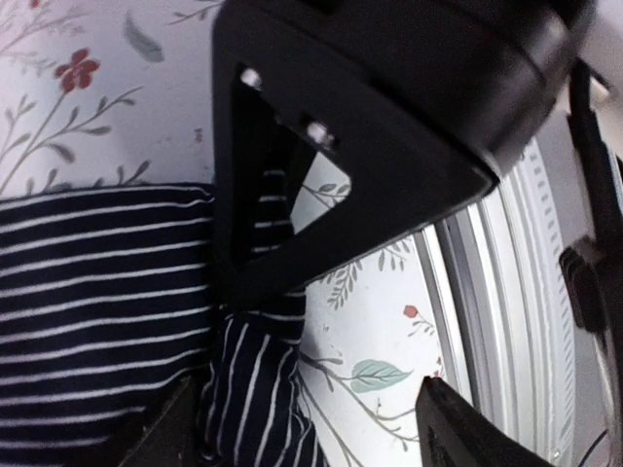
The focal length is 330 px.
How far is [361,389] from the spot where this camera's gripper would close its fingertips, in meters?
0.04

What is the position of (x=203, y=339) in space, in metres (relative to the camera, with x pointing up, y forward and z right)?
(-0.036, 0.102, -0.034)

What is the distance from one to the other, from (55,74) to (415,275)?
0.17 m

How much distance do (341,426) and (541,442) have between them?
22.2 cm

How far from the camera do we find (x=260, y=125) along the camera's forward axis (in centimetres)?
7.9

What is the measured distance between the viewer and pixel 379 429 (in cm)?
12.7

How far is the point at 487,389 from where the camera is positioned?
170mm

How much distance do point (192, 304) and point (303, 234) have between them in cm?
5.5

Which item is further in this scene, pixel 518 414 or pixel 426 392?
pixel 518 414

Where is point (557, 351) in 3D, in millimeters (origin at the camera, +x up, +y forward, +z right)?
(-100, 206, 203)

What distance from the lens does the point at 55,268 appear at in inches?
3.21

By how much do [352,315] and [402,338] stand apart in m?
0.03

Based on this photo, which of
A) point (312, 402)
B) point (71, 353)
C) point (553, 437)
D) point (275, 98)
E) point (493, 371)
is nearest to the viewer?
point (275, 98)

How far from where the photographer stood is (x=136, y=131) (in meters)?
0.10

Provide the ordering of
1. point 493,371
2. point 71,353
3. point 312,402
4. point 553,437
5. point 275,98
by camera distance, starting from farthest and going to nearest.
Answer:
point 553,437, point 493,371, point 312,402, point 71,353, point 275,98

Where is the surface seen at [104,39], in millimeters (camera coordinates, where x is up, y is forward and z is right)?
(73, 97, -79)

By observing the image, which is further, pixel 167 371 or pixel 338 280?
pixel 338 280

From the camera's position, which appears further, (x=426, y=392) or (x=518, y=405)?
(x=518, y=405)

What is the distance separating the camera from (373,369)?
0.424 ft

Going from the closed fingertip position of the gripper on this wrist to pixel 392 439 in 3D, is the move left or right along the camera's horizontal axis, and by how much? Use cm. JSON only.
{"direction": "right", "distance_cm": 3.8}

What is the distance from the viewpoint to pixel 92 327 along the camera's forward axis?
0.278 ft

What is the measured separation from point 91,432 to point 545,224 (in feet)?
0.96

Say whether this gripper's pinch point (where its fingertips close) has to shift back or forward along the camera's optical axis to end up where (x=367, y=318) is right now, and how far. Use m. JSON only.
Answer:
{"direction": "forward", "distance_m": 0.037}

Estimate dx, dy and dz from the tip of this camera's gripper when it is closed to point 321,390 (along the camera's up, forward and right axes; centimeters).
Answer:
(-1.1, 2.4, 0.5)

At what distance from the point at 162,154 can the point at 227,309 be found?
57 millimetres

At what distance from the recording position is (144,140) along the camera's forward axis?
102 millimetres

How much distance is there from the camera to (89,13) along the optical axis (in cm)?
9.4
